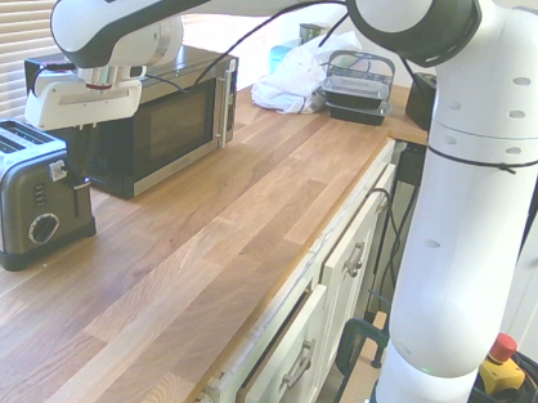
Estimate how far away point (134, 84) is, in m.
0.847
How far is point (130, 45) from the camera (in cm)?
64.9
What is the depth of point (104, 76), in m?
0.763
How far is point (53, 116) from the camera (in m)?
0.748
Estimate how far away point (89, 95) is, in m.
0.791
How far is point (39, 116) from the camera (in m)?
0.731
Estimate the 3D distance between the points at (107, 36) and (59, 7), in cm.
7.6
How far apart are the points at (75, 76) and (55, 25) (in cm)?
14.9
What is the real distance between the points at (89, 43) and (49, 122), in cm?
19.1
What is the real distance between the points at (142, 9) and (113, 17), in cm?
4.2
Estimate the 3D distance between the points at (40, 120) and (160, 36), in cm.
21.6
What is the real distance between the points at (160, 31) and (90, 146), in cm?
26.8
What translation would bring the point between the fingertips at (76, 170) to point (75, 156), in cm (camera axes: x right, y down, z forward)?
0.7, -2.3, -2.6
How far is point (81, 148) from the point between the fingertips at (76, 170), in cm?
5.0
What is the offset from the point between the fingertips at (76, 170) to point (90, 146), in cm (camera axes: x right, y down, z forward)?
2.9, -4.0, -1.6
